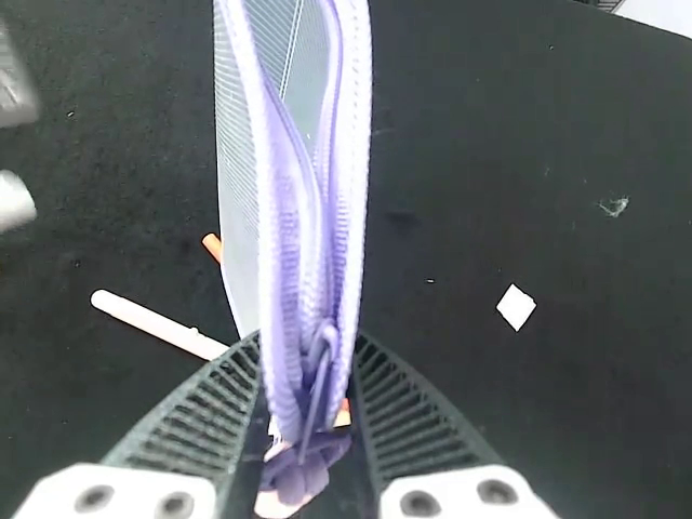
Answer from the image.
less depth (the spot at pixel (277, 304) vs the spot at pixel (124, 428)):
the spot at pixel (277, 304)
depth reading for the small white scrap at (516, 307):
32 cm
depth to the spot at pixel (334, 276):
11 cm
